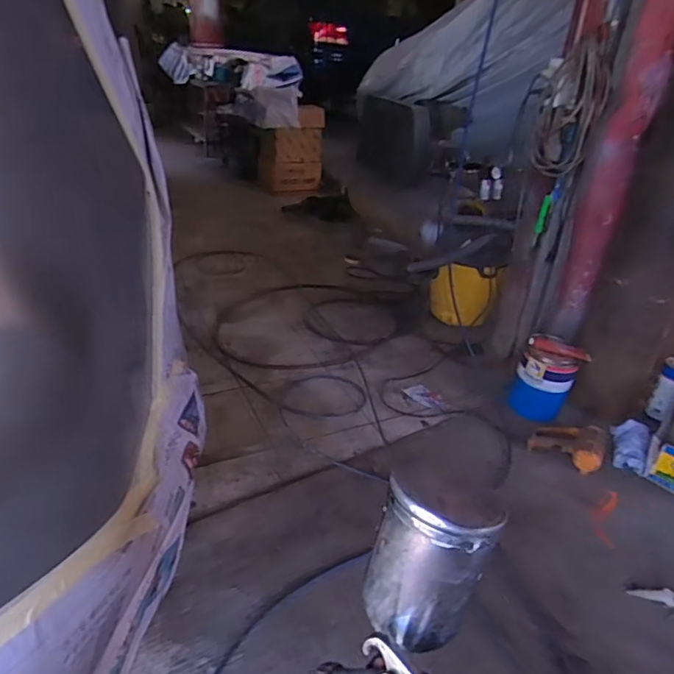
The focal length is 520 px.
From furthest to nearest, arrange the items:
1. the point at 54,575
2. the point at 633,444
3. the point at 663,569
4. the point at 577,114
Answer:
1. the point at 633,444
2. the point at 577,114
3. the point at 663,569
4. the point at 54,575

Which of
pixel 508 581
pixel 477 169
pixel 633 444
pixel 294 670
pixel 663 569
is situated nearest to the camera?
pixel 294 670

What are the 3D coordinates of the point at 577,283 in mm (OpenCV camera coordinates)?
(780, -173, 1682)

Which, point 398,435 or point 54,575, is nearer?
point 54,575

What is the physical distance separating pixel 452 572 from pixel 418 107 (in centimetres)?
234.6

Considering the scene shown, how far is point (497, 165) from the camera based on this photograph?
7.880 ft

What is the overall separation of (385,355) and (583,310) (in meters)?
0.68

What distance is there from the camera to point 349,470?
4.373ft

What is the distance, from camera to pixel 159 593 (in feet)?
3.13

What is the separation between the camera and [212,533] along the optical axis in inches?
45.56

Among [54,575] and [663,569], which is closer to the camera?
[54,575]

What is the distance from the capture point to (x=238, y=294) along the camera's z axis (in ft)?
7.83

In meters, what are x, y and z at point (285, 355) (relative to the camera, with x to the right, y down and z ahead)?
(-0.186, 0.068, 1.886)

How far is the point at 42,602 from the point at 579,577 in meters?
1.11

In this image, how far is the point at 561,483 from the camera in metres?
1.41

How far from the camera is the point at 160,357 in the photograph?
0.71 metres

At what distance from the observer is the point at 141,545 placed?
490 millimetres

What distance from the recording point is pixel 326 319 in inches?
83.55

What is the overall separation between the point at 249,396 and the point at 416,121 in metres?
1.51

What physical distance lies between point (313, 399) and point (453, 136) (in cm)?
153.5

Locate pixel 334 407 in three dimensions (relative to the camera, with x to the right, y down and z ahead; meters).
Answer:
(-0.008, 0.219, 1.618)

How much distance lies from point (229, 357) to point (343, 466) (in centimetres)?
67.8

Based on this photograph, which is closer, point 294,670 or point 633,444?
point 294,670
